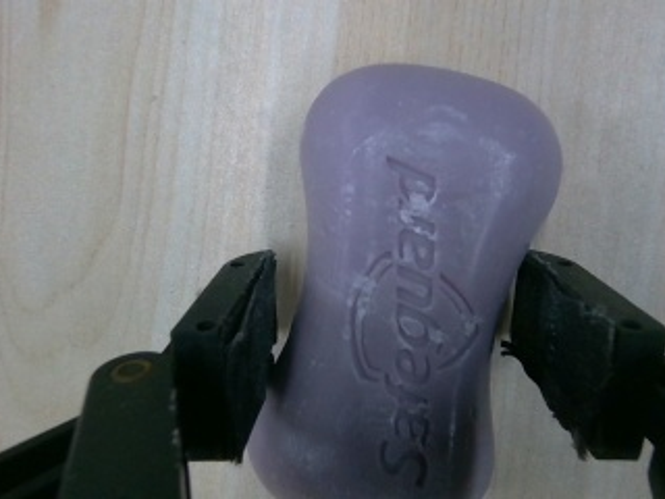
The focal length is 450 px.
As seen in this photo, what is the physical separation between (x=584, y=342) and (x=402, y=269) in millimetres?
31

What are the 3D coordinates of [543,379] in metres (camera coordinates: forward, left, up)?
(0.080, -0.039, -0.024)

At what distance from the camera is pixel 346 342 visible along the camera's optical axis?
2.99 inches

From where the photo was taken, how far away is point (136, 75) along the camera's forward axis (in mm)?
112

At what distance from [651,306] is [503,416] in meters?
0.045

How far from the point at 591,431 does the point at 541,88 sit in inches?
3.07

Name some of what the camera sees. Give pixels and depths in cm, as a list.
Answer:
- purple soap bar (418, 312): 7.4 cm

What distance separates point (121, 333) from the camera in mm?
116

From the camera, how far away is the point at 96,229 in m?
0.115

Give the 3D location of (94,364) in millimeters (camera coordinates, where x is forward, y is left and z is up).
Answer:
(117, 60, -29)

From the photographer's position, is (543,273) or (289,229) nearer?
(543,273)

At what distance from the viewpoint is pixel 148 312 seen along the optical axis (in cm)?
11.5

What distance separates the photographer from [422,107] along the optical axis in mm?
72

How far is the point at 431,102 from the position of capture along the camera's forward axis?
0.072 metres

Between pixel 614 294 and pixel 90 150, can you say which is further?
pixel 90 150

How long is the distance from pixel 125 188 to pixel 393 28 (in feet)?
0.251

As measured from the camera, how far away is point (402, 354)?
0.074 meters
